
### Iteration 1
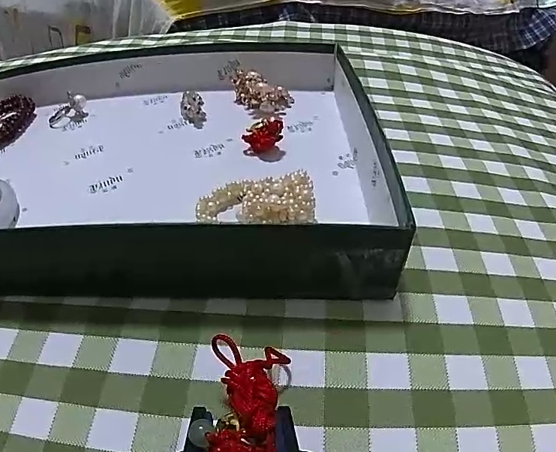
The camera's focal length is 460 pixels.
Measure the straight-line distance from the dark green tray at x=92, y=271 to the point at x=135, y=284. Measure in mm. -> 17
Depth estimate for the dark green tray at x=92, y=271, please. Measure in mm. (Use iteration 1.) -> 157

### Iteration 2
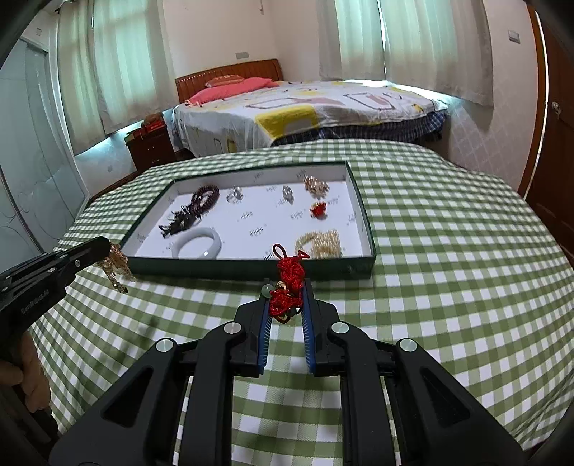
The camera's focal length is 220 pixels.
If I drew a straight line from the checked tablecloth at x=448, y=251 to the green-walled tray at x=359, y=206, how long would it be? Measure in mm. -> 129

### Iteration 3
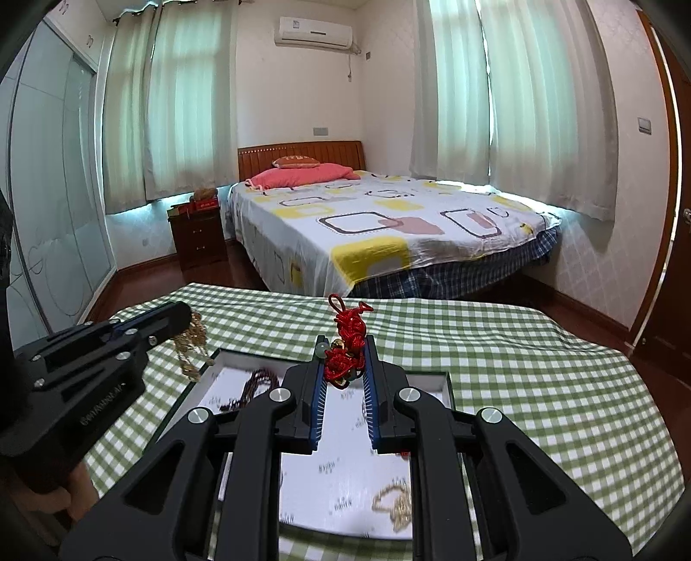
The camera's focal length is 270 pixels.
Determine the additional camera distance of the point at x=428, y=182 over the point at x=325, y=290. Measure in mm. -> 1268
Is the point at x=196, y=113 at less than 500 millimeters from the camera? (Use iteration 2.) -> No.
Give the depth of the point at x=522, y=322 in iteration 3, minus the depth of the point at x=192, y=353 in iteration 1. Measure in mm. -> 304

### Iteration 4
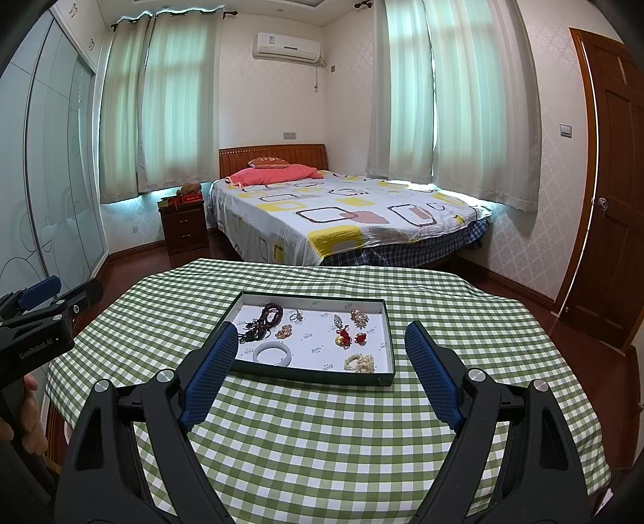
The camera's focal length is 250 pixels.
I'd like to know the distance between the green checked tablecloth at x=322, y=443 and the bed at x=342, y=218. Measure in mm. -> 847
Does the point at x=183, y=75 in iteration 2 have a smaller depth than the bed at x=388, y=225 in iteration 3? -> No.
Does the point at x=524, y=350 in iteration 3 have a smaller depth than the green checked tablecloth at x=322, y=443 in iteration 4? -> No.
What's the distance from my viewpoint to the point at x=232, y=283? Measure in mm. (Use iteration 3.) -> 1742
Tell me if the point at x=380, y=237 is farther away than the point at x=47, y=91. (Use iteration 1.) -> No.
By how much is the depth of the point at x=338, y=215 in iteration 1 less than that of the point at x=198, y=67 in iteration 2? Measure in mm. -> 1670
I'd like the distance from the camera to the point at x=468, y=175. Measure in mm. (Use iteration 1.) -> 245
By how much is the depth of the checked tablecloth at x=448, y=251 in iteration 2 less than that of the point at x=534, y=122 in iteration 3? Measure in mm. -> 823
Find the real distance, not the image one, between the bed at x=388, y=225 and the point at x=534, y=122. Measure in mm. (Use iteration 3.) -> 1216
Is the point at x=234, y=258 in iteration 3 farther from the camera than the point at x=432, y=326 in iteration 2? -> Yes.
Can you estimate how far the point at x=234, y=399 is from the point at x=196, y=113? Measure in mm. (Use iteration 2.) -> 1473
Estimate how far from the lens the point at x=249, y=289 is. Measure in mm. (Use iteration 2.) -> 218
